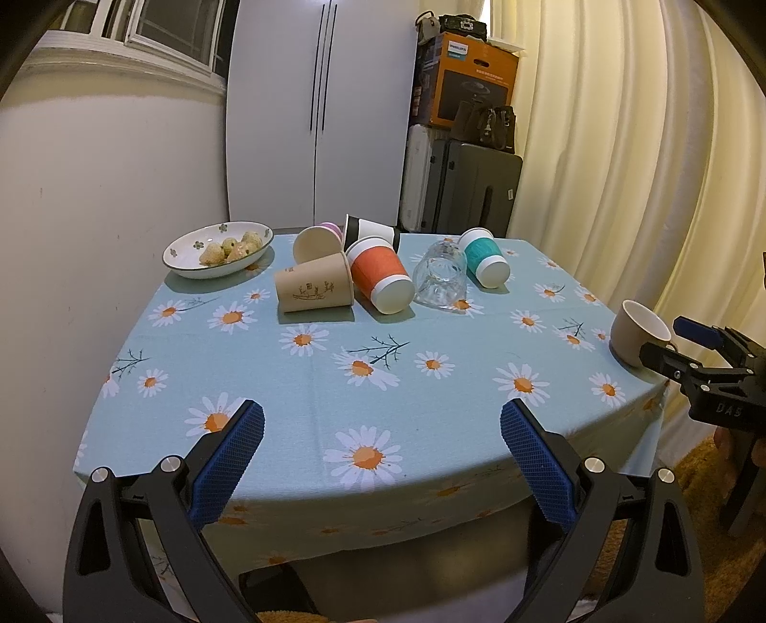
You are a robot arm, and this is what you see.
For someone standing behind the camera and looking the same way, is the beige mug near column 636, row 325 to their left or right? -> right
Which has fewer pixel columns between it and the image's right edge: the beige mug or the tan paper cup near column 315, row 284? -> the beige mug
